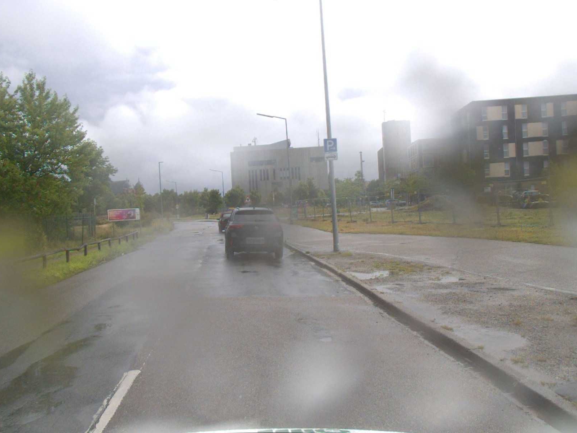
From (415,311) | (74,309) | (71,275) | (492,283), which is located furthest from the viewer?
(71,275)

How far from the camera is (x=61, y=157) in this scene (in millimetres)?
34325

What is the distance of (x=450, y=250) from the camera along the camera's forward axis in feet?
50.3

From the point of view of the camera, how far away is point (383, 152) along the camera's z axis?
1835 cm

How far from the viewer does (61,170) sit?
34165 mm

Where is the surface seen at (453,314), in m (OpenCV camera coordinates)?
(2.15, 1.22, 7.68)

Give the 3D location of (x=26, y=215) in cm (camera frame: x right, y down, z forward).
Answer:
(-1062, -1, 2338)

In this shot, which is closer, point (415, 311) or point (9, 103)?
point (415, 311)

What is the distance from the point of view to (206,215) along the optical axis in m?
17.0

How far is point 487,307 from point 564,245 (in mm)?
6886

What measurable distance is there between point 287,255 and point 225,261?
6.03ft

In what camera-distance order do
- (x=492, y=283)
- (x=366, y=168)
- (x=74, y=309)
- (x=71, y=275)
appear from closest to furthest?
(x=74, y=309)
(x=492, y=283)
(x=71, y=275)
(x=366, y=168)

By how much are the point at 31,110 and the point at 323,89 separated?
20.1 meters

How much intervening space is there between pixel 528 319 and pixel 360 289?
397cm

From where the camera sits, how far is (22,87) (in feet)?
107

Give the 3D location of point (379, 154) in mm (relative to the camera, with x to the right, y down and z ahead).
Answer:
(2861, -1865, 18368)

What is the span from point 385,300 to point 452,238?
387 inches

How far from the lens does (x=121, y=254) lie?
23.3m

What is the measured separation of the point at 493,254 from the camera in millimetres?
13631

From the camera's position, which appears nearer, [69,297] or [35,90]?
[69,297]

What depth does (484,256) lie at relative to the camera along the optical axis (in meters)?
13.5

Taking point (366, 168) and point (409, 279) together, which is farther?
point (366, 168)

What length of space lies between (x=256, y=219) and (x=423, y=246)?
16.0ft
